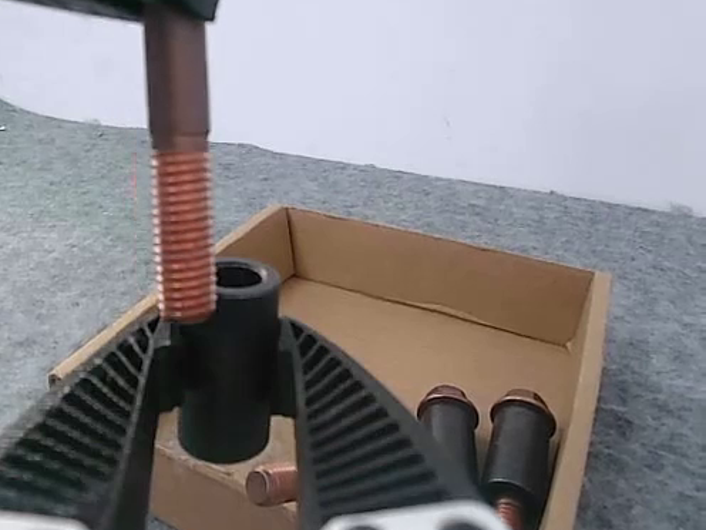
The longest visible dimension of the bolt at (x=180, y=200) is 5 cm.
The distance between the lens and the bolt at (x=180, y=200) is 10 cm.
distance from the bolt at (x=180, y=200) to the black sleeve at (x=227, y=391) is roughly 4 cm
